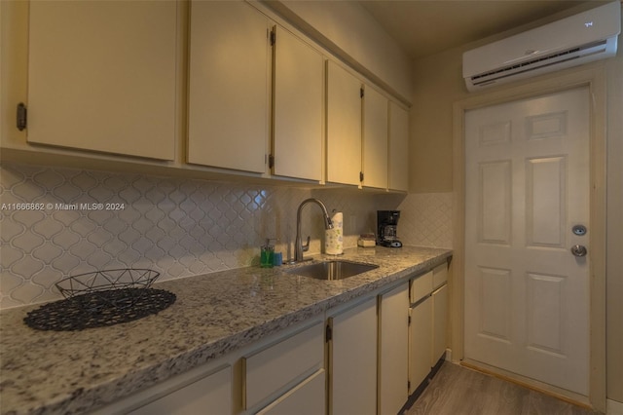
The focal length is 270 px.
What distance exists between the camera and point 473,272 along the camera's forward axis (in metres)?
2.22

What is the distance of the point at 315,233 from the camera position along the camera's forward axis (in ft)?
6.48

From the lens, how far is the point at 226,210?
1420 mm

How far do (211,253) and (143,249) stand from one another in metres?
0.30

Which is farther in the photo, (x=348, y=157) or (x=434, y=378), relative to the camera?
(x=434, y=378)

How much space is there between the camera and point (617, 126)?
169 centimetres

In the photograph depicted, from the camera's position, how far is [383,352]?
140cm

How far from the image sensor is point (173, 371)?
60 centimetres

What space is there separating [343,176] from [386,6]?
1211 mm

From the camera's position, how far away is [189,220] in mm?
1275

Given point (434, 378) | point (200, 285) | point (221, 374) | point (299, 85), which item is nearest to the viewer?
point (221, 374)

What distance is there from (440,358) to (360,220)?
128 centimetres

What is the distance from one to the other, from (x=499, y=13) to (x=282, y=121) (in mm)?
1818

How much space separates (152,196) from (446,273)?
7.10 feet

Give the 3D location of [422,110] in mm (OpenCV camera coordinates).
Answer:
(1011, -878, 2484)

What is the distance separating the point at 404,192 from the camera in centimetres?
244

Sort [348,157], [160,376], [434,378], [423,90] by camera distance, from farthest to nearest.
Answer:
[423,90] > [434,378] > [348,157] > [160,376]

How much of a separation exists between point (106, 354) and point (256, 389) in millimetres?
399

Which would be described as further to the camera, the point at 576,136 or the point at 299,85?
the point at 576,136

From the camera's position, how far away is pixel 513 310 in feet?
6.71

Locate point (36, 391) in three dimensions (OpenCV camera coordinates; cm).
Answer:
(-47, 32, 47)

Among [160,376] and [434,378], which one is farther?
[434,378]

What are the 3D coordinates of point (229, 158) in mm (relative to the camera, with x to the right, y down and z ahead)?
(-324, -194, 1080)
